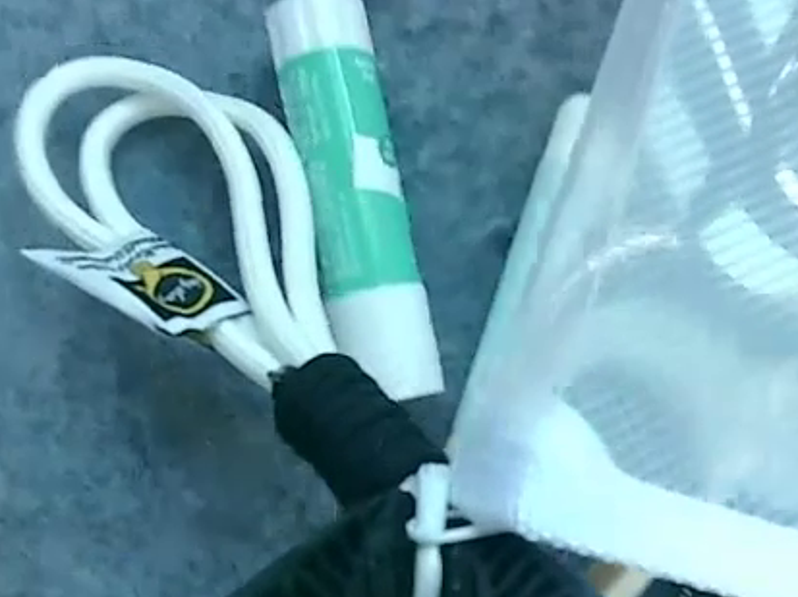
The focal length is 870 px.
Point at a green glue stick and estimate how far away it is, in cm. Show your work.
Location: (375, 302)
Edges: (313, 203), (400, 185)
Span in pixels = sqrt((400 - 313)^2 + (203 - 185)^2) = 89 px
Real span: about 1.8 cm
Depth = focal length * real span / span in pixels = 870 * 1.8 / 89 = 17.6 cm
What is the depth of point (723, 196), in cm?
16.0
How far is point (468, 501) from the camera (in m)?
0.120
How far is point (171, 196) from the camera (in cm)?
18.7
